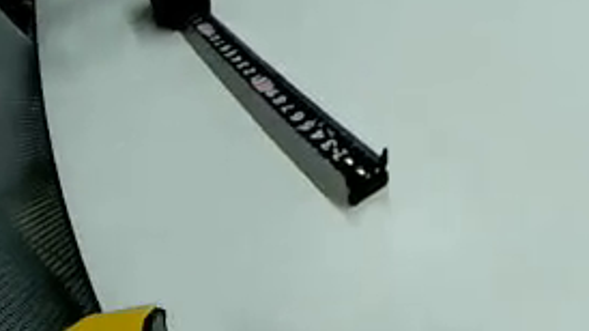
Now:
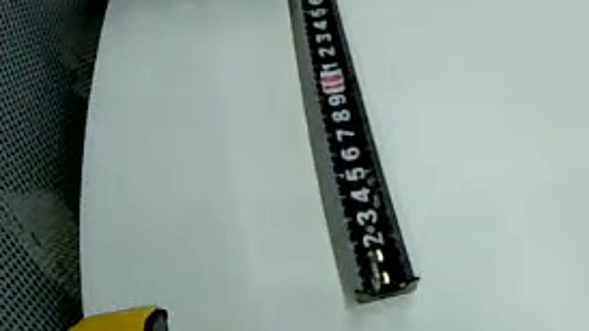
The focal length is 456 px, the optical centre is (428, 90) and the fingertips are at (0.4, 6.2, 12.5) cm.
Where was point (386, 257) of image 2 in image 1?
[356, 160]
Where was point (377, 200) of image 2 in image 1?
[332, 132]
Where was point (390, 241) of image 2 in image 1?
[353, 149]
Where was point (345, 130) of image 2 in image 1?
[286, 106]
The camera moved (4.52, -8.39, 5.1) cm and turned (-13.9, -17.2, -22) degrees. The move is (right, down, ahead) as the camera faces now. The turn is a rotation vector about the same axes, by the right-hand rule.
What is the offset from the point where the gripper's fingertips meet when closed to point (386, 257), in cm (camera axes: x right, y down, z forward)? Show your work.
In image 1: (356, 160)
Lens distortion: small
Corrected for the turn = (356, 160) rotated by (13.9, 17.2, 22) degrees = (492, 45)
Parallax in y = 45 - 257 = -212 px
Pixels from centre = 45 - 90 = -45 px
Depth = (focal length * move down - pixels from centre * move ahead) / parallax = (456 * (-8.39) - (-45) * 5.1) / (-212) = (-3825.84 - (-229.5)) / (-212) = -3596.34 / (-212) = 17.0 cm
Right of the camera ≈ -1.7 cm
Down from the camera ≈ 6.5 cm
From the fingertips = (right, down, depth) - fingertips = (-1.7, 6.5, 17.0) - (0.4, 6.2, 12.5) = (-2.1, 0.3, 4.5) cm
If I closed now, would that point be between the fingertips? no
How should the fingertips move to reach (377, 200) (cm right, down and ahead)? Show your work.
In image 1: (332, 132)
Lens distortion: small
Corrected for the turn = (332, 132) rotated by (13.9, 17.2, 22) degrees = (480, 10)
Parallax in y = 10 - 200 = -190 px
Pixels from centre = 10 - 90 = -80 px
Depth = (focal length * move down - pixels from centre * move ahead) / parallax = (456 * (-8.39) - (-80) * 5.1) / (-190) = (-3825.84 - (-408)) / (-190) = -3417.84 / (-190) = 18.0 cm
Right of the camera ≈ -2.1 cm
Down from the camera ≈ 4.5 cm
From the fingertips = (right, down, depth) - fingertips = (-2.1, 4.5, 18.0) - (0.4, 6.2, 12.5) = (-2.5, -1.7, 5.5) cm
If I closed now, would that point be between the fingertips? no
